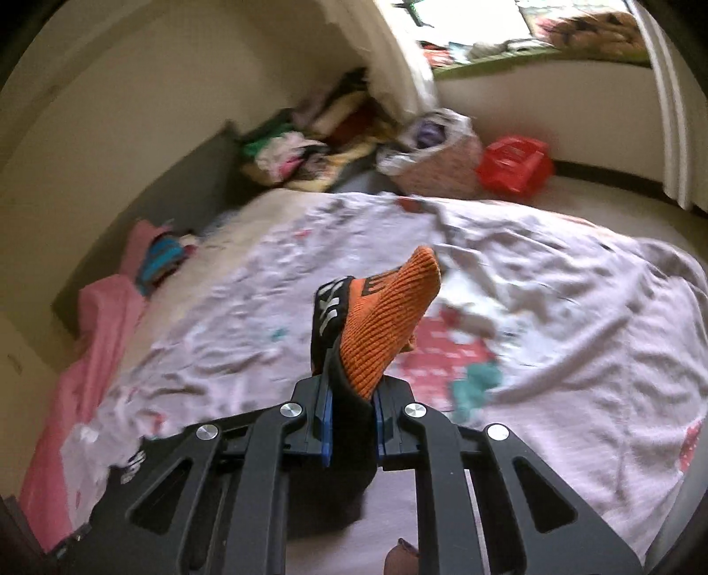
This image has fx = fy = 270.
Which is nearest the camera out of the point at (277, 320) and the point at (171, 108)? That would be the point at (277, 320).
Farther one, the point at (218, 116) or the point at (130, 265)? It would be the point at (218, 116).
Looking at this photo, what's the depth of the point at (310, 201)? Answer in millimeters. About 838 mm.
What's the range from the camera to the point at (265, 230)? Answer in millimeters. Roughly 875 mm from the viewpoint.
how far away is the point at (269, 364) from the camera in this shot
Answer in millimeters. About 316 mm from the camera.
